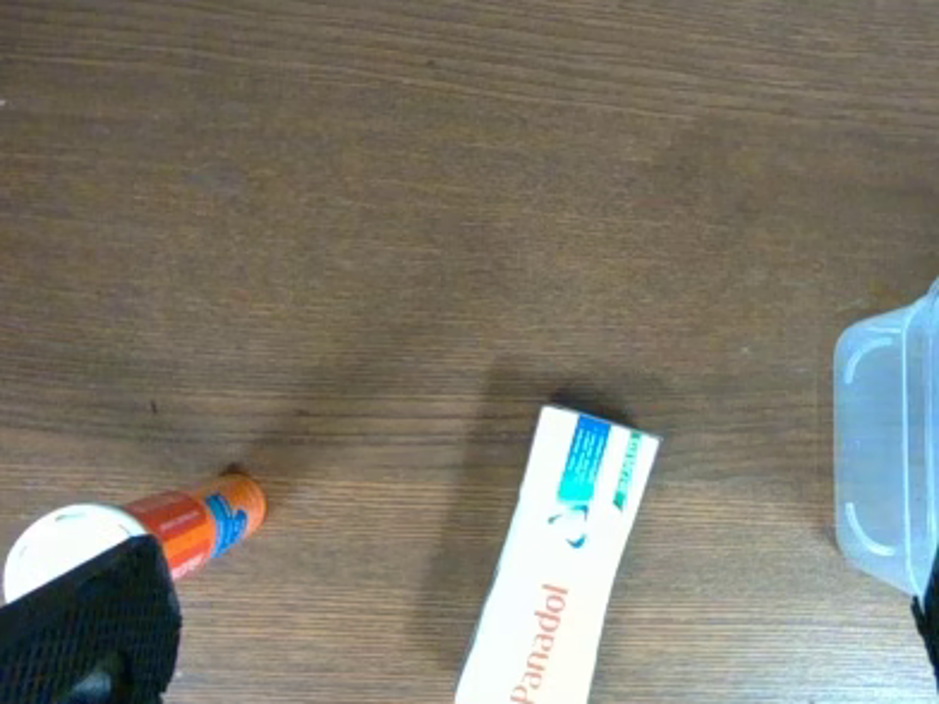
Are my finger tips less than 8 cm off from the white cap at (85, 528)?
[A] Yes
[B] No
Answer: [B] No
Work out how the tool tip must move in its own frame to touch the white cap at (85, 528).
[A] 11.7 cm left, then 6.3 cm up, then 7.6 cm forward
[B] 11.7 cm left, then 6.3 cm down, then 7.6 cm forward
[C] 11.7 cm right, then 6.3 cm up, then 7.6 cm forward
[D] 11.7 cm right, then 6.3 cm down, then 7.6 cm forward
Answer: [B] 11.7 cm left, then 6.3 cm down, then 7.6 cm forward
